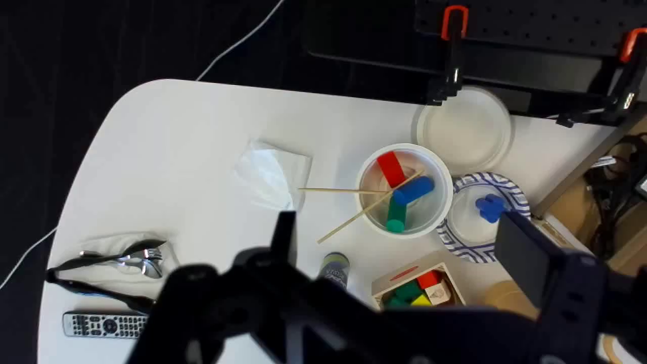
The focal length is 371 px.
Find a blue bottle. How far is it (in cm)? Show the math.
Pixel: (335, 270)
Edge pixels: (321, 263), (348, 272)
Apparent size = √((348 - 321)² + (272 - 263)²) = 28 px
Physical size ≈ 4.9 cm
Depth = focal length · physical size / apparent size = 371 · 4.9 / 28 = 64.9 cm
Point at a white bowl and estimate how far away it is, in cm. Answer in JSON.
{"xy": [427, 212], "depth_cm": 60.7}
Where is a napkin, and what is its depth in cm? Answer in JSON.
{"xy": [275, 174], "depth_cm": 64.7}
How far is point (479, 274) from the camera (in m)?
0.65
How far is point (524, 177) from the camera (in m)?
0.62
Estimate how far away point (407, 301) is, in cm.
64.3
